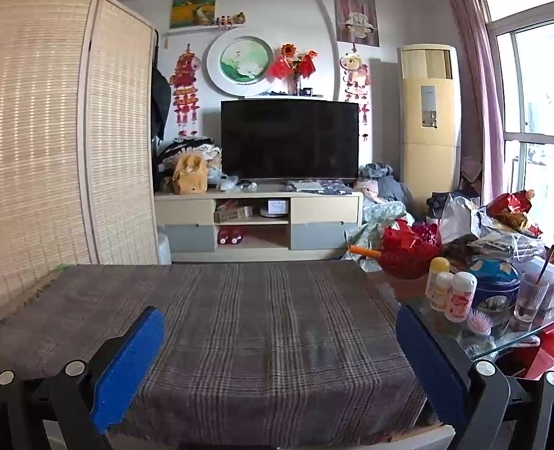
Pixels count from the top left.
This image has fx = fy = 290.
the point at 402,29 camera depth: 2.008m.
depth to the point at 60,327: 0.477m.
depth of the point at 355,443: 0.412m.
